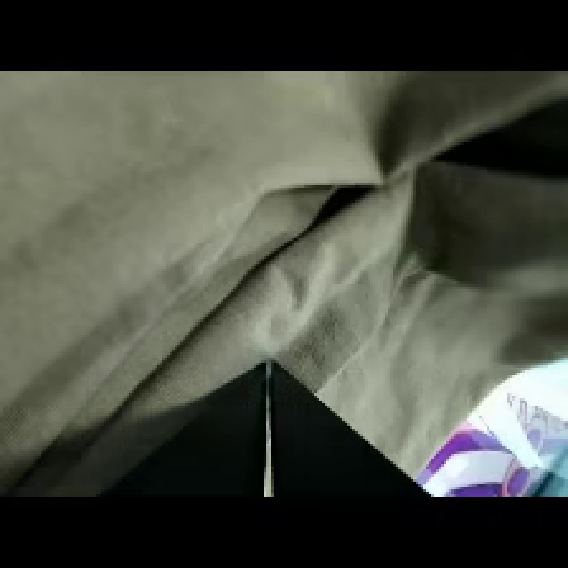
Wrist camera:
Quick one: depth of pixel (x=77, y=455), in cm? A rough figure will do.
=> It's 11 centimeters away.
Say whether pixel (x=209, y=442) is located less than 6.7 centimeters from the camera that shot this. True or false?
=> False
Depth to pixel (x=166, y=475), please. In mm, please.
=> Roughly 103 millimeters from the viewpoint.
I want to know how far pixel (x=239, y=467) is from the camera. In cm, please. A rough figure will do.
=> I'd say 10 centimeters.
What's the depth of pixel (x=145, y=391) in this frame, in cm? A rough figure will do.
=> It's 12 centimeters away.
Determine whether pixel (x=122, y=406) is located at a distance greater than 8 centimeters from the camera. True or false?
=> True
